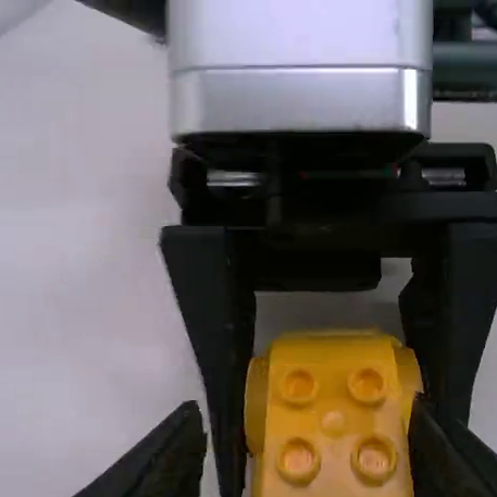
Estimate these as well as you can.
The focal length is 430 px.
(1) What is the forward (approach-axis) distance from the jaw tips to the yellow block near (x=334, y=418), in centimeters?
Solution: Looks like 0.7 centimeters.
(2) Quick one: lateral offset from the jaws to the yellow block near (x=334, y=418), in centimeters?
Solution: Something like 0.7 centimeters to the right.
